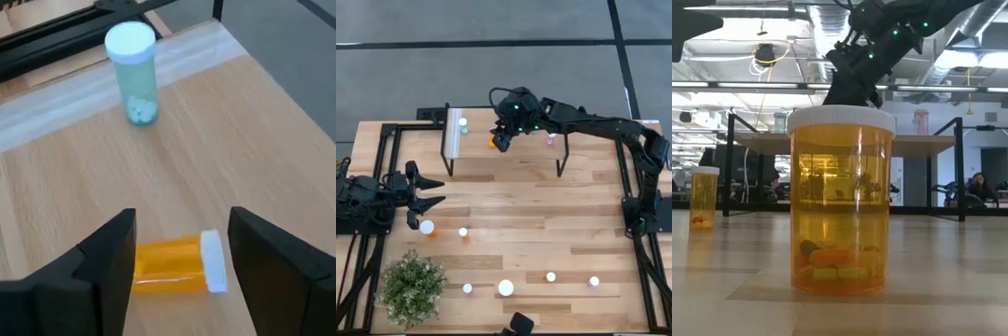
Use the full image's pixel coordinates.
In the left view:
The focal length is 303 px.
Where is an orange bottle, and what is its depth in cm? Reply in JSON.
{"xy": [174, 261], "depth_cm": 14.6}
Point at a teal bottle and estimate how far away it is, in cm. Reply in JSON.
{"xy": [132, 69], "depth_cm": 16.4}
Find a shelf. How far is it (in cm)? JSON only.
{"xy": [245, 140], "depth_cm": 19.4}
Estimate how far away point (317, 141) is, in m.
0.189
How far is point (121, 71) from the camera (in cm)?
16.7
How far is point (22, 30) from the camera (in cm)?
47.8
